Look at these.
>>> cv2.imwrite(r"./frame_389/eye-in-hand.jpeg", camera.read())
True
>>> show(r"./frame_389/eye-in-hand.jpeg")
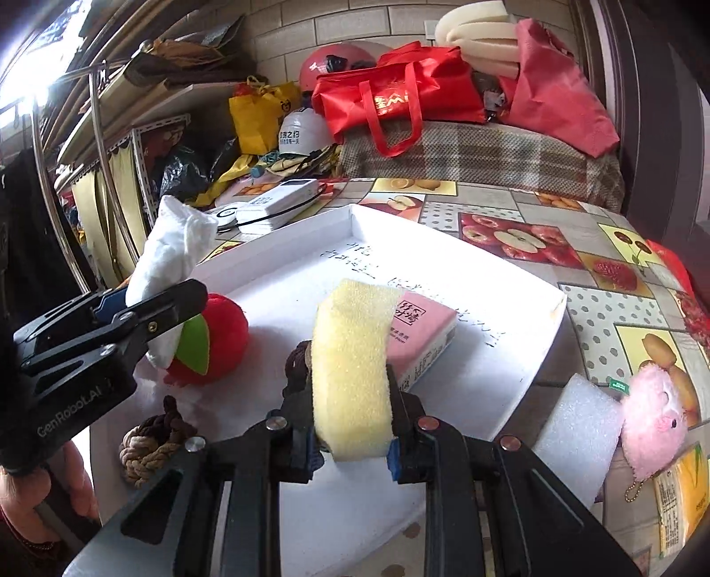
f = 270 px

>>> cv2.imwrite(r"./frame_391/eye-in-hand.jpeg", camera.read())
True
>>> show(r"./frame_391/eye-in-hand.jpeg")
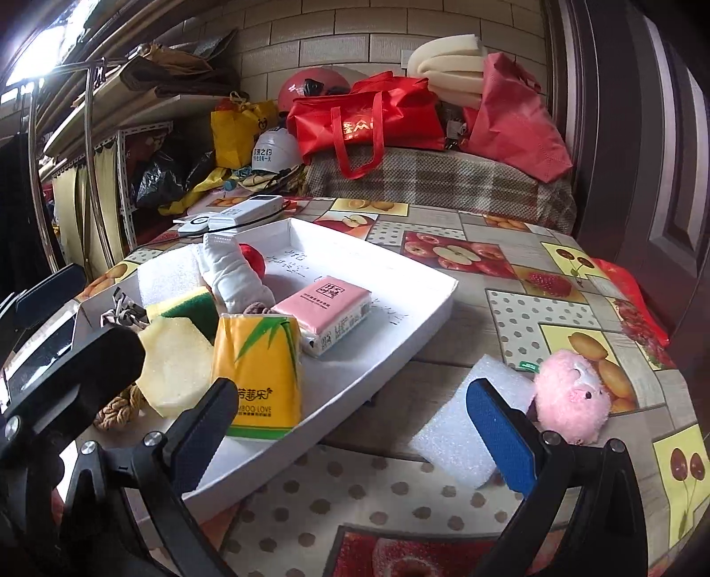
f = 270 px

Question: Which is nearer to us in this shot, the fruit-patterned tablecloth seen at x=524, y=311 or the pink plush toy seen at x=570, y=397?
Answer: pink plush toy

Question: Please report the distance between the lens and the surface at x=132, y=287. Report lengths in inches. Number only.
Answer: 8.9

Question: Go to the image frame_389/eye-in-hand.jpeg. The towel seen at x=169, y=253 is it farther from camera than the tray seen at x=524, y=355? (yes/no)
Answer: No

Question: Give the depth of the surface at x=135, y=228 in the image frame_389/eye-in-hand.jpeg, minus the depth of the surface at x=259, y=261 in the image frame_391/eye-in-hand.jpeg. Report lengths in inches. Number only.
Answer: 21.3

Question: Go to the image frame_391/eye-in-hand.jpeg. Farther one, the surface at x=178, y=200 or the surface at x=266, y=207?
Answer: surface at x=178, y=200

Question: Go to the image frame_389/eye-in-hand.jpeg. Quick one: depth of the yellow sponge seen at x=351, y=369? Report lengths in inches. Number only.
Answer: 3.4

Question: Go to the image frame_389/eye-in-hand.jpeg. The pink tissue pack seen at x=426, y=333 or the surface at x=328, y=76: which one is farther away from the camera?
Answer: surface at x=328, y=76

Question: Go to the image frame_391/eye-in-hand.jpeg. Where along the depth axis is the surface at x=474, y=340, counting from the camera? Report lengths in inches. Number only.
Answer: 8.9

